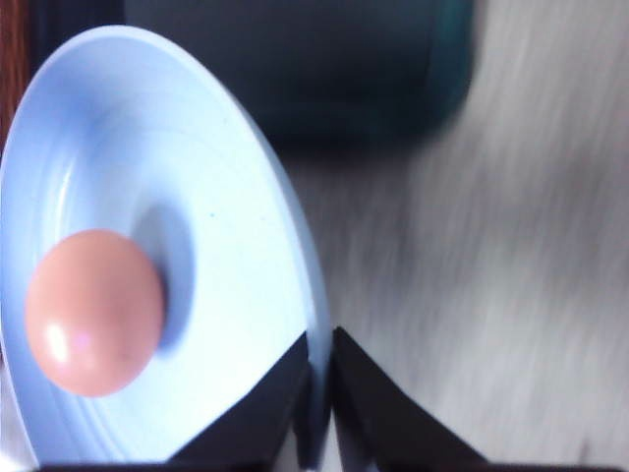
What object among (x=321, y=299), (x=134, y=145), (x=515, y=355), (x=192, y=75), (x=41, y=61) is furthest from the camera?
(x=41, y=61)

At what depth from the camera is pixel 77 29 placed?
0.260 metres

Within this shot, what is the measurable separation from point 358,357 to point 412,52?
110mm

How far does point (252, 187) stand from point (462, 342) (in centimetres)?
9.3

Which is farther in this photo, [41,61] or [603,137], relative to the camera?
[41,61]

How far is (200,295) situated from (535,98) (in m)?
0.133

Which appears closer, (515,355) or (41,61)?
(515,355)

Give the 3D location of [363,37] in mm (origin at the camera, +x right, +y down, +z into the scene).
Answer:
(15, -74, 167)

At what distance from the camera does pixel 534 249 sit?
147 mm

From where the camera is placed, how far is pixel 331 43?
0.571 feet

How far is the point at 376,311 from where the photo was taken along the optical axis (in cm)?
17.7

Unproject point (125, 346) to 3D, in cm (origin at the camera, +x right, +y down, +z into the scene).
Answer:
(-7.0, 3.9, 15.7)

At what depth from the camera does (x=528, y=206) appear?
0.481ft

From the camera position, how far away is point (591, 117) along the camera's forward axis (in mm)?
136

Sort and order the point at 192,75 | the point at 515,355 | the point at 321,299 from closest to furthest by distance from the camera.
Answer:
the point at 321,299, the point at 192,75, the point at 515,355

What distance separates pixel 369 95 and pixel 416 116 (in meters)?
0.021

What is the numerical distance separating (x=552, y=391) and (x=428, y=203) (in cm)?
7.5

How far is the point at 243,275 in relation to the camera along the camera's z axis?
0.146m

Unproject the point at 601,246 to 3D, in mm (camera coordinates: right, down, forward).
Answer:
(85, 3, 137)

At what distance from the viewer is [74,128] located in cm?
18.4

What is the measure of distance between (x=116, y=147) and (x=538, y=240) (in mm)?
161

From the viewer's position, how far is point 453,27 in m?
0.149

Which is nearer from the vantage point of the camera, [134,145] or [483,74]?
[483,74]
